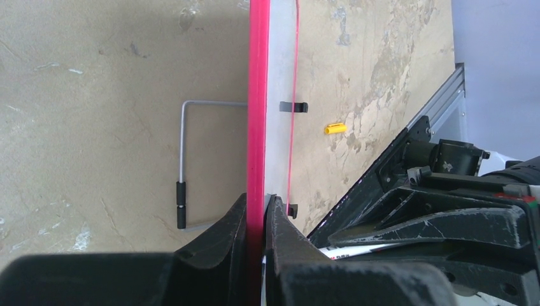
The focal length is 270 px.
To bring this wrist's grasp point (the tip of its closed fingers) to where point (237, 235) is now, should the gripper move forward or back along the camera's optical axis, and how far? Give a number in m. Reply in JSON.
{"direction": "back", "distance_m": 0.058}

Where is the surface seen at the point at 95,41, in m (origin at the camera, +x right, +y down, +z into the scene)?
(-0.159, -0.101, 0.239)

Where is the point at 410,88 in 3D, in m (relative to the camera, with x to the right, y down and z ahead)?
(0.286, -0.141, 0.572)

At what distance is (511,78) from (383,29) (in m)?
0.38

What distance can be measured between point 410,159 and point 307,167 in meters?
0.27

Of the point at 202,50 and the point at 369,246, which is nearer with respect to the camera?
the point at 369,246

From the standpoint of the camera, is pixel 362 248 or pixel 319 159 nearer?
pixel 362 248

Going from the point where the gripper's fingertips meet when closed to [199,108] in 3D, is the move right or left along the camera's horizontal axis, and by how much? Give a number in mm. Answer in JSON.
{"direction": "left", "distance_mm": 77}

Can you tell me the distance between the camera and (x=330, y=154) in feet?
1.52

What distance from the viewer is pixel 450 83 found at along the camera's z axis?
0.67m

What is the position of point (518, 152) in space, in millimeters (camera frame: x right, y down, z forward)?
(642, -8, 712)

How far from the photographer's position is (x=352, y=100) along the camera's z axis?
0.47 m

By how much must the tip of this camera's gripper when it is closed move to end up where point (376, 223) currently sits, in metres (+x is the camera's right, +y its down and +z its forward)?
(0.092, 0.032, 0.076)

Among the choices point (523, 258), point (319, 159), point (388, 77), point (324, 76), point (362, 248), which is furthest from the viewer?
point (388, 77)

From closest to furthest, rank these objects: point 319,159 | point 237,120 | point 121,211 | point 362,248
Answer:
point 362,248, point 121,211, point 237,120, point 319,159

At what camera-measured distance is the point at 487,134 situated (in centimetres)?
74.0

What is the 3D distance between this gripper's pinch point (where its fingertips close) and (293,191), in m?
0.29

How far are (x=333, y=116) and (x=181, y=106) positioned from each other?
252 mm

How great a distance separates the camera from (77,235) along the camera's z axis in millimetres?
263

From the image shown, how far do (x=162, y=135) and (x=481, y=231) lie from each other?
0.936 feet

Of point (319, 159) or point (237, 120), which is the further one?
point (319, 159)

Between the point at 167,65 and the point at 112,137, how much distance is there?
3.55 inches

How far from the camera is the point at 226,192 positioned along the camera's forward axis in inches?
13.93

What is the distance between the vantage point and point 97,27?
23.9 cm

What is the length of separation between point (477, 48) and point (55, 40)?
31.08 inches

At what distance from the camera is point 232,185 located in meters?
0.36

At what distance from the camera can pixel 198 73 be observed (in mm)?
300
